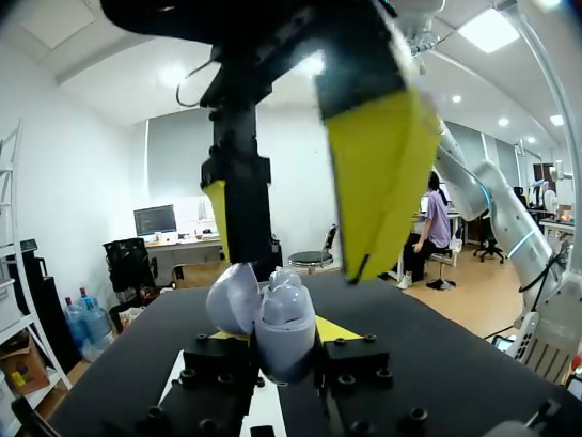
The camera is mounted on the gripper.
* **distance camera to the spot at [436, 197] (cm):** 185.4
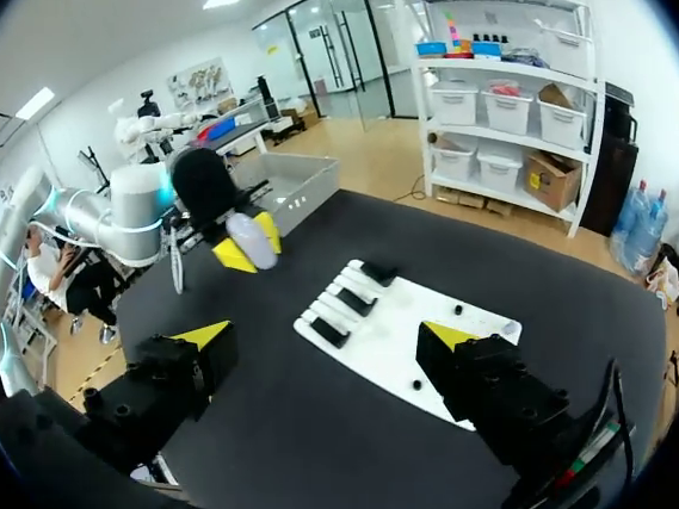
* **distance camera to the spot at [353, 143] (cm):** 282.3
